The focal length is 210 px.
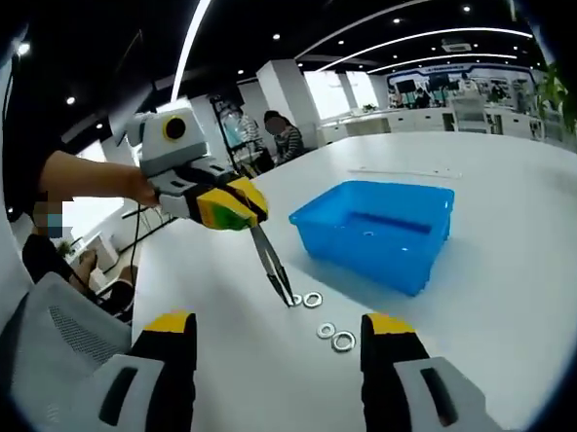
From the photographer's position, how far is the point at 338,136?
3.149 meters

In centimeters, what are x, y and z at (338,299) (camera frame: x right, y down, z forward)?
(4.7, 7.7, 17.6)

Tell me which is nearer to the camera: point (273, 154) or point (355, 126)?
point (273, 154)

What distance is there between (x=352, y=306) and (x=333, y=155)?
68.6 cm

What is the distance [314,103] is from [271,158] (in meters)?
2.712

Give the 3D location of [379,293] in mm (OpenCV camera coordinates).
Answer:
(83, 69, 164)

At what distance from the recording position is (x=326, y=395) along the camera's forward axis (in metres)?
0.097

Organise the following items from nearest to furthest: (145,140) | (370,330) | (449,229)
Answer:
(370,330), (145,140), (449,229)

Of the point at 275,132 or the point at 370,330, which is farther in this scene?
the point at 275,132

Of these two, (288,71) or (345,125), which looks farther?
(288,71)

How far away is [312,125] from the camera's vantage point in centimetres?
235.1

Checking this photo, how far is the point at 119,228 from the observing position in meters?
3.300

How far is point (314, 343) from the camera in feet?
0.462

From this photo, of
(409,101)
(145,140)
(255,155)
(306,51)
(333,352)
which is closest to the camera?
(333,352)

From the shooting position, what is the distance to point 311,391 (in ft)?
0.337

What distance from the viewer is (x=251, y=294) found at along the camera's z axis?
0.220m

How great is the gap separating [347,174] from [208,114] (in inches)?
178.41

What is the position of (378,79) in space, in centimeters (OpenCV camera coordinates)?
(283.2, -427.8, 492.4)

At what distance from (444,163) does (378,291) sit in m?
0.394

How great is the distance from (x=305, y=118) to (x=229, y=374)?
4.643m

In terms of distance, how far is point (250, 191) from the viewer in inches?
6.39

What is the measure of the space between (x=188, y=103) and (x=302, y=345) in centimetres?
491.1

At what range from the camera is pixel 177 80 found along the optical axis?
2603 mm
